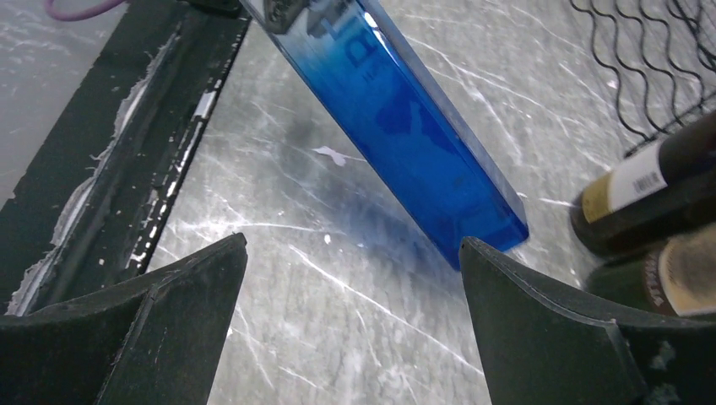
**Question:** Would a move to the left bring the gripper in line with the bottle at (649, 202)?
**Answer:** no

